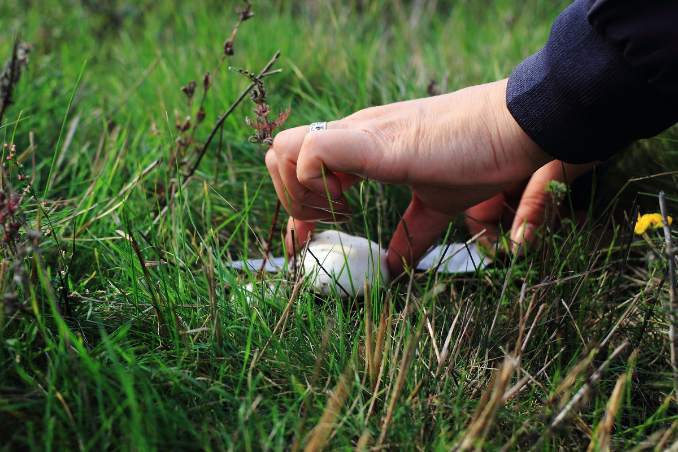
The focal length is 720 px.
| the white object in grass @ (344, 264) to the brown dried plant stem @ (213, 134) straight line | 0.12 metres. |
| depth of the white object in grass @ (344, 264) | 0.33 metres. |
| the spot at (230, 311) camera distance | 0.31 metres. |
